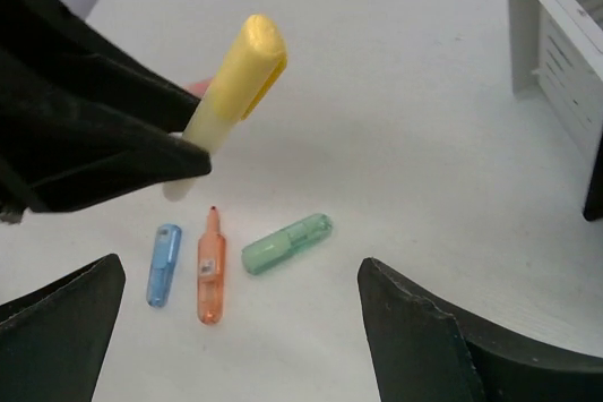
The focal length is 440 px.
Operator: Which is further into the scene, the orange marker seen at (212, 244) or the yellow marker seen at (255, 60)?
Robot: orange marker
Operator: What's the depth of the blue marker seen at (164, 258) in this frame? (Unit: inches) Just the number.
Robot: 17.6
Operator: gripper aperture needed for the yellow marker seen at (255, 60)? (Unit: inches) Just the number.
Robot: 0.8
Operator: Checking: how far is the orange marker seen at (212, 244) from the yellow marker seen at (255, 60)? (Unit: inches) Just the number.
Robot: 10.7
